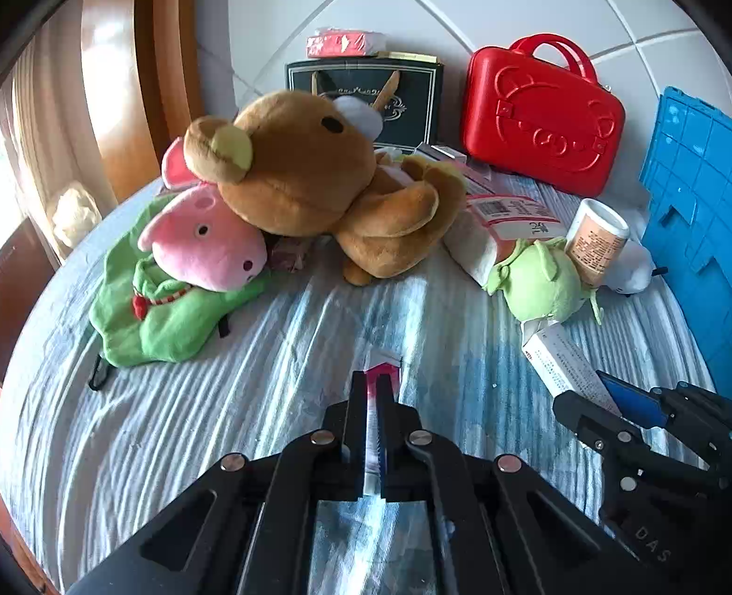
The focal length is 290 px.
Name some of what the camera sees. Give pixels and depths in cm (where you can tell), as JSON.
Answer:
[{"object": "brown bear", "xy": [313, 178], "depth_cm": 14.9}, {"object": "box", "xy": [563, 361], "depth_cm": 12.1}, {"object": "blue crate", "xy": [697, 216]}, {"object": "pink pig", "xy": [206, 245], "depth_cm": 18.6}]

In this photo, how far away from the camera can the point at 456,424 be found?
0.533ft

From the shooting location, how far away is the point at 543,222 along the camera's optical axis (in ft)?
0.738

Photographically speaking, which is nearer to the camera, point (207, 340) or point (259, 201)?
point (259, 201)

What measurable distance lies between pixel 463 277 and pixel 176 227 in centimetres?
24.7

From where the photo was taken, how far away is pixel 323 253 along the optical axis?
26.8 centimetres

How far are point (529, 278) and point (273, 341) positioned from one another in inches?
7.52

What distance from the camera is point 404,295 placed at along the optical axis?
0.235m

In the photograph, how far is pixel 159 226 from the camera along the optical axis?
175 millimetres

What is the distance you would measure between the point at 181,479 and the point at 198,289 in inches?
6.03

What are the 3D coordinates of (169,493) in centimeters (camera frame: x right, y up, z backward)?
(-12.8, -12.5, -12.0)

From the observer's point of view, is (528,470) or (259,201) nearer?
(528,470)

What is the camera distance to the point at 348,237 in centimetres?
19.2

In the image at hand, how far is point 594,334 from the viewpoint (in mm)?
206

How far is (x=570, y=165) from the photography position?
0.365 meters

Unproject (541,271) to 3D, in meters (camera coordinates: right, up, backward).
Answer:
(0.122, 0.019, -0.173)

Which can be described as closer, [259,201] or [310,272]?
[259,201]

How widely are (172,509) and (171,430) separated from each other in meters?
0.146
